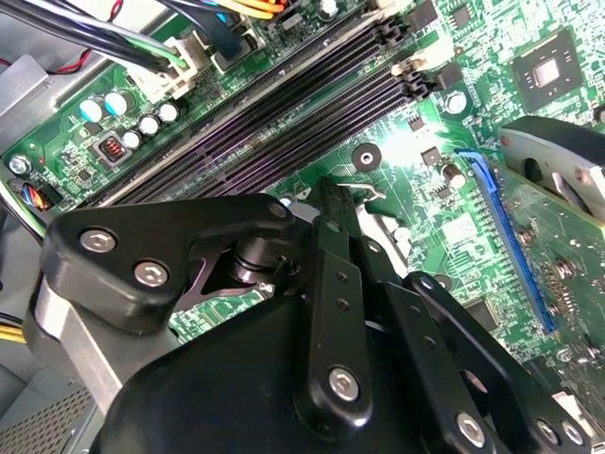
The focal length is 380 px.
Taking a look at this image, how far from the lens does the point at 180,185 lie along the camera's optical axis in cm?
15.3

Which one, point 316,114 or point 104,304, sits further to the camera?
point 316,114

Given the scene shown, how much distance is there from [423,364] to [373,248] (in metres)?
0.053

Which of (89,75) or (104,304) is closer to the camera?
(104,304)

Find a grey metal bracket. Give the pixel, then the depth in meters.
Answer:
(71,345), 0.072 meters

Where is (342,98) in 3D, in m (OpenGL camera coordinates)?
(0.015, 0.046, -0.137)

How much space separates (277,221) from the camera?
0.360 ft

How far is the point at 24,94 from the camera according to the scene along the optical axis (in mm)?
143

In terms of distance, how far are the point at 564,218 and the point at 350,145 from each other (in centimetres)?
7.7

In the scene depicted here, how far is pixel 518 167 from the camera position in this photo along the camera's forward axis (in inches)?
4.87

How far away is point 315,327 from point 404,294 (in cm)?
3.6

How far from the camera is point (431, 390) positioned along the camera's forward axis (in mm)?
71

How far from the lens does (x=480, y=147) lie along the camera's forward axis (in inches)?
5.91

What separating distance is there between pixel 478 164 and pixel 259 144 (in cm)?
8.3

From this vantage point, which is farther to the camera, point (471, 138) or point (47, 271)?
point (471, 138)

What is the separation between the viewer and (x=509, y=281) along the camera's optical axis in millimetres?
180

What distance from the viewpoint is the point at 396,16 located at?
0.116 metres

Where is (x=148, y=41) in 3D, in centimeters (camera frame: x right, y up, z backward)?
(-4.2, 5.1, -10.2)
